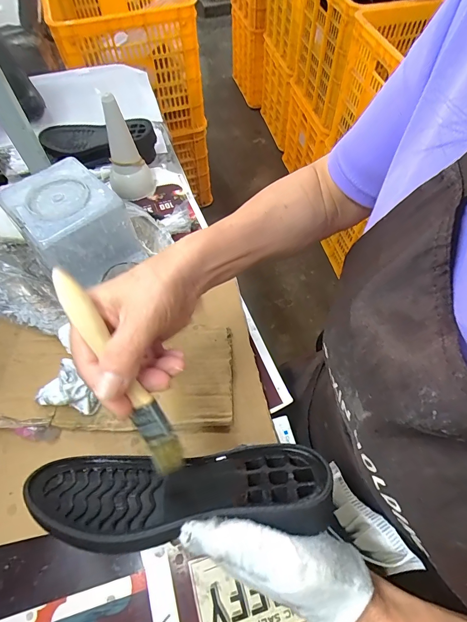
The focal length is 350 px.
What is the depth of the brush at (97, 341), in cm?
22.1
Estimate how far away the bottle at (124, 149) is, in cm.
51.3
